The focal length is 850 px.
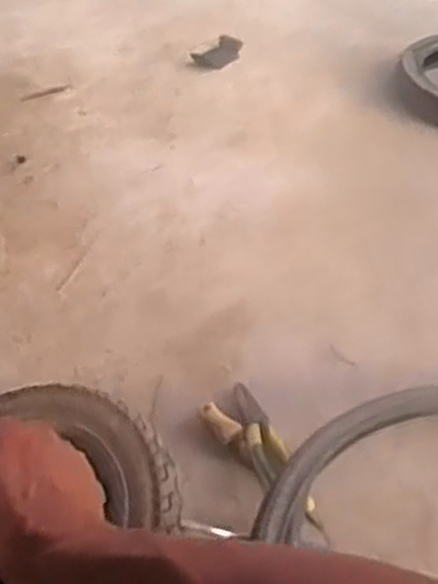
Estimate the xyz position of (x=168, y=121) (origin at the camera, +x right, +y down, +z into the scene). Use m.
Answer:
(-0.100, -0.338, 1.648)

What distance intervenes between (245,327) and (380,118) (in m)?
0.581

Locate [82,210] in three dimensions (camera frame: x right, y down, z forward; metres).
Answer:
(-0.234, -0.142, 1.448)

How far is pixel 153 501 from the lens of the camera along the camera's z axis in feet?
3.045

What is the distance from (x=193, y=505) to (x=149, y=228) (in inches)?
20.03

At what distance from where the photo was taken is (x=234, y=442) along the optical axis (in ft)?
3.605

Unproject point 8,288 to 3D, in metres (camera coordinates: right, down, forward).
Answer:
(-0.339, -0.008, 1.367)

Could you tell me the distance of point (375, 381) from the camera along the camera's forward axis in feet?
3.907

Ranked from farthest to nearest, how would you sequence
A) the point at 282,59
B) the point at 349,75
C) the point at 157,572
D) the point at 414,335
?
the point at 282,59 > the point at 349,75 > the point at 414,335 > the point at 157,572

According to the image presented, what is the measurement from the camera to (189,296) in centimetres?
129.5

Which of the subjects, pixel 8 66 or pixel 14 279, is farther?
pixel 8 66

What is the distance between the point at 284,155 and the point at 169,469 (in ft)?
2.351

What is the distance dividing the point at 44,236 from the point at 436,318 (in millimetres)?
639

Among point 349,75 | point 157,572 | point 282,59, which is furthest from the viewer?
point 282,59

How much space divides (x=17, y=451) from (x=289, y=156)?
3.534ft

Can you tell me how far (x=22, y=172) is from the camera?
152.1cm

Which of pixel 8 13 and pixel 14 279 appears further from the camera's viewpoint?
pixel 8 13

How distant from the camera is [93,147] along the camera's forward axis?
157.5cm

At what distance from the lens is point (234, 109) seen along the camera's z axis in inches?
65.73

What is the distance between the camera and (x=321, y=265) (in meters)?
1.313

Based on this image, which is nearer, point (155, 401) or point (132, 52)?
point (155, 401)

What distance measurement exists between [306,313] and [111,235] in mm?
362

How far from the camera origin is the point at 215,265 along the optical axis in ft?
4.368
